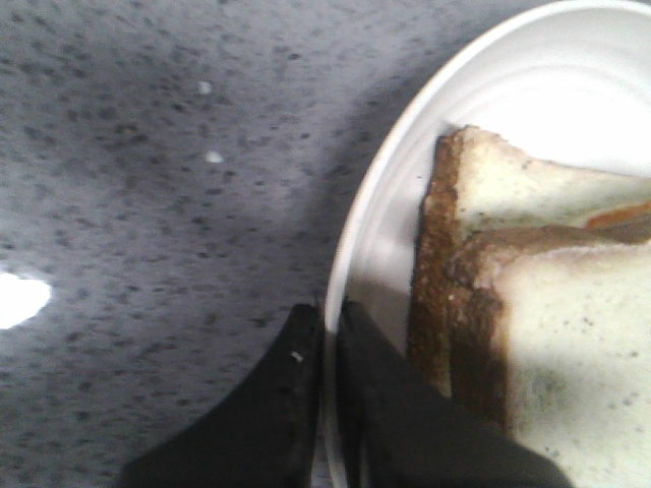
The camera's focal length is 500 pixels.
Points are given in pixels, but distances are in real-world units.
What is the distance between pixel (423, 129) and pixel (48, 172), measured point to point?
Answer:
Straight line: 9.7 cm.
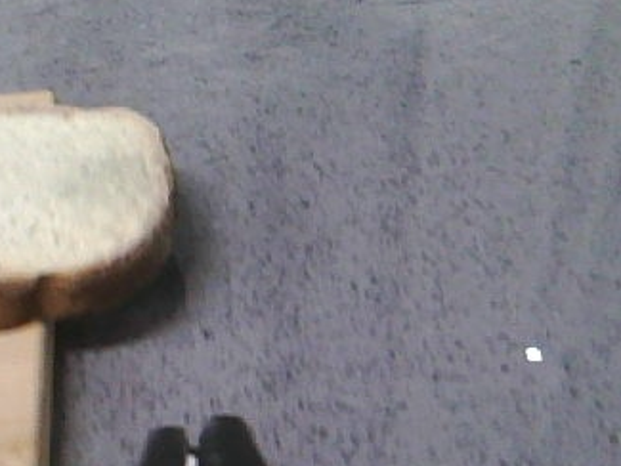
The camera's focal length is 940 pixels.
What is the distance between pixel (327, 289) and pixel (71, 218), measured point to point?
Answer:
Straight line: 8.7 cm.
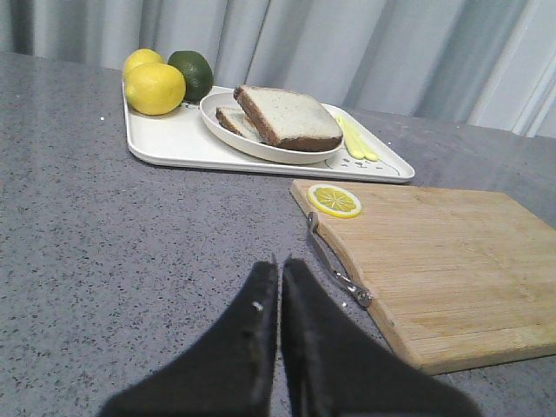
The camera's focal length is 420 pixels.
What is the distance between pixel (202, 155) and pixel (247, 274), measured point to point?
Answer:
Straight line: 19.5 cm.
